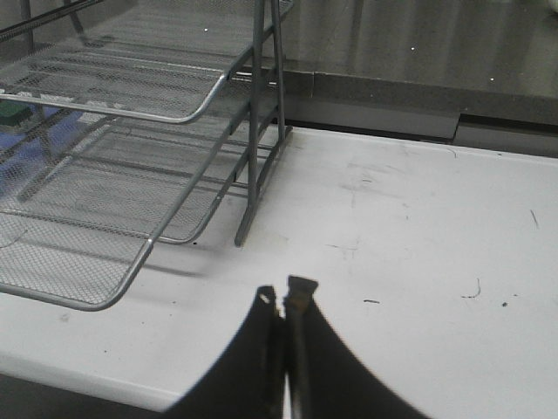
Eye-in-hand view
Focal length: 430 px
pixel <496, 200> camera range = 563 mm
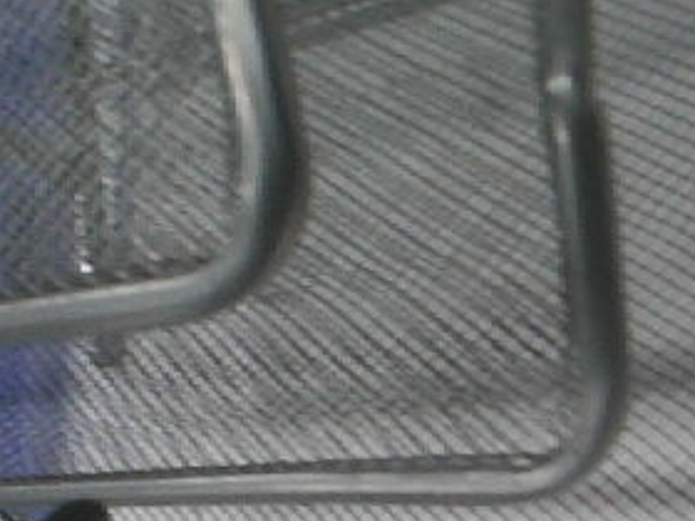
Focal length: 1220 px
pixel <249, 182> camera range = 122 mm
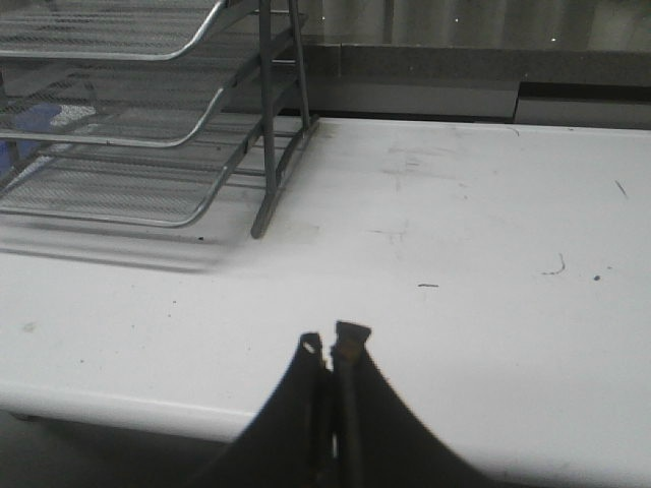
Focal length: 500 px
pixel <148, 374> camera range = 316 mm
